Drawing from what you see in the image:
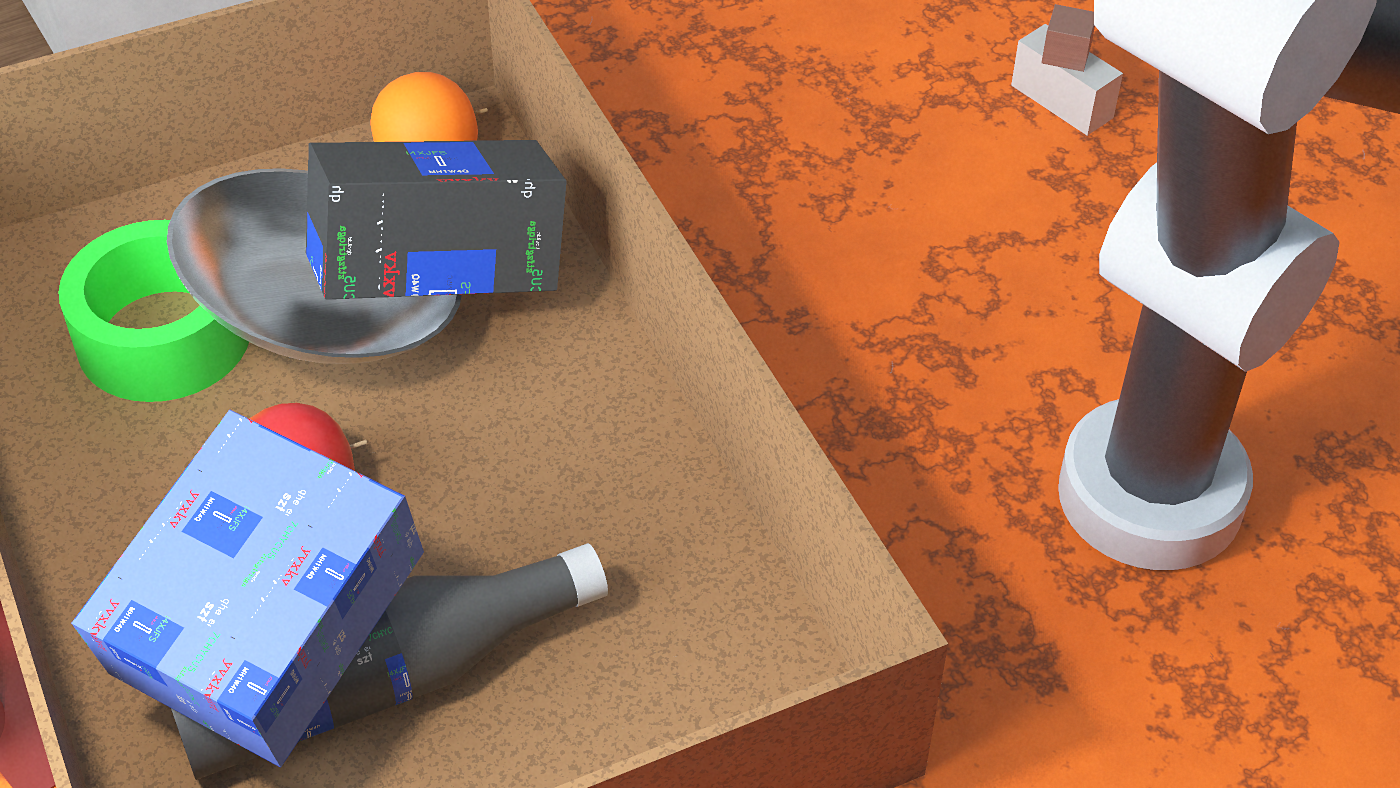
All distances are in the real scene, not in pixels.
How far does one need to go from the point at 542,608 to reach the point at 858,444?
231 mm

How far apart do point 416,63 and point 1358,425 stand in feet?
2.107

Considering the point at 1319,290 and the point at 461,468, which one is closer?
the point at 1319,290

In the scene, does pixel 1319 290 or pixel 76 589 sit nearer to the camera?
pixel 1319 290

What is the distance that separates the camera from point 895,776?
105.3 cm

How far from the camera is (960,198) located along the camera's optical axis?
1.350 meters

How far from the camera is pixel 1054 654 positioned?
1117 mm

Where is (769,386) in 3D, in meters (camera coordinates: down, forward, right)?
(-0.004, 1.081, 0.036)

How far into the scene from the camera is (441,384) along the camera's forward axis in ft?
4.053

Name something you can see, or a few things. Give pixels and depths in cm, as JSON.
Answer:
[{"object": "cube", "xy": [1068, 38], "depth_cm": 135.7}]

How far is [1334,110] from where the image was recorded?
4.627 feet

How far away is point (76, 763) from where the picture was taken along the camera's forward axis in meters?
1.038

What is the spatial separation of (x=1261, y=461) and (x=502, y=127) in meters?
0.540

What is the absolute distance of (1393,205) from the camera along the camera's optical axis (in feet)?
4.427

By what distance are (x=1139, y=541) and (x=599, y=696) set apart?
0.308 metres

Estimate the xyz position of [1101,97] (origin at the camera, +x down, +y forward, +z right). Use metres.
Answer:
(-0.197, 1.372, 0.267)

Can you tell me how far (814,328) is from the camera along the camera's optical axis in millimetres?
1272

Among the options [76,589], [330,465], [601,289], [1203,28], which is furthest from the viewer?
[601,289]
